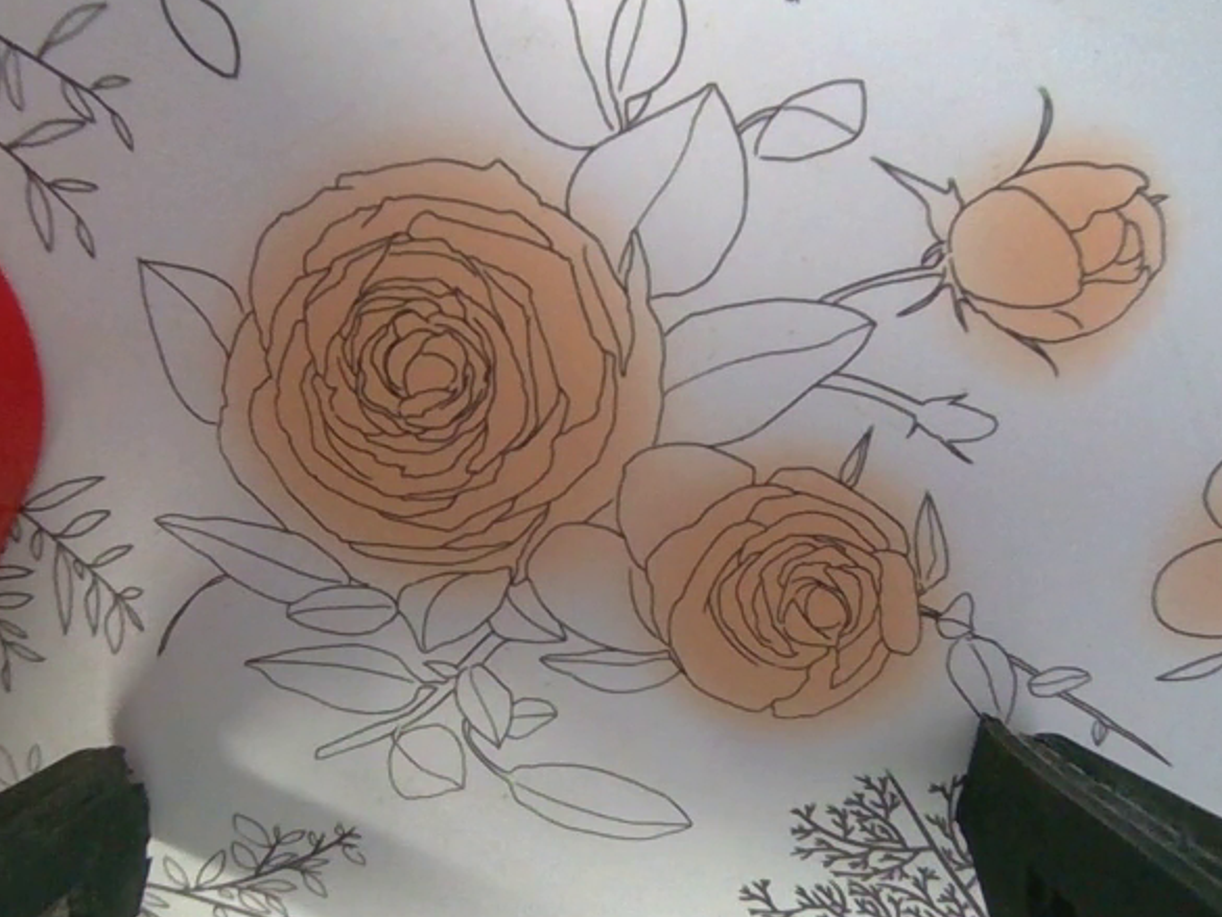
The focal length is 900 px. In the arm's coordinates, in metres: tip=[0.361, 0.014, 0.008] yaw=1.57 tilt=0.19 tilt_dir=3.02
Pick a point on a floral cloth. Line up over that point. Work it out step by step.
Floral cloth: pixel (554, 803)
Spot straight below the gripper: (573, 786)
Gap right in the image ~ -0.002 m
Gap up in the image ~ -0.002 m
Image right, in the arm's axes = (cos(yaw), sin(yaw)) = (cos(1.57), sin(1.57)) = (0.001, 1.000)
Image up, in the arm's axes = (-sin(yaw), cos(yaw)) = (-1.000, 0.001)
Move = gap right * image right + gap up * image up = -0.002 * (0.001, 1.000) + (-0.002) * (-1.000, 0.001) = (0.002, -0.002) m
New position = tip + move = (0.361, 0.014) + (0.002, -0.002) = (0.363, 0.012) m
Length of the move = sqrt(0.002**2 + (-0.002)**2) = 0.003 m
Lined up before the move (within 0.02 m)? 0.003 < 0.02, so yes
